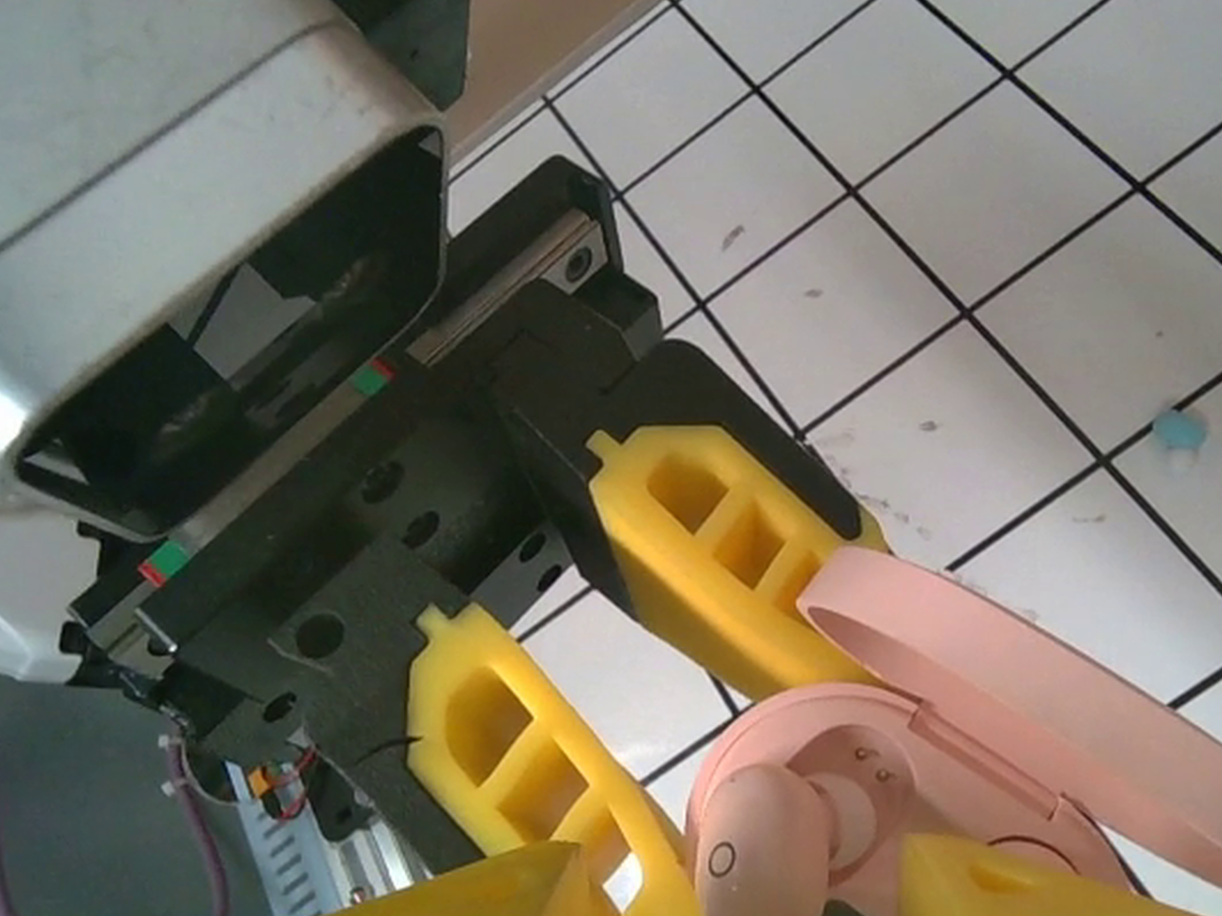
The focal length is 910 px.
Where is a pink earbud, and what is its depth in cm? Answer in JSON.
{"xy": [776, 829], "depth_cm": 10.2}
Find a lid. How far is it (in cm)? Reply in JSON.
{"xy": [1103, 746], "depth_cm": 8.3}
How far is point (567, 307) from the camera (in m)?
0.125
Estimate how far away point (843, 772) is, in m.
0.119
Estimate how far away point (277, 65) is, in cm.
6.2
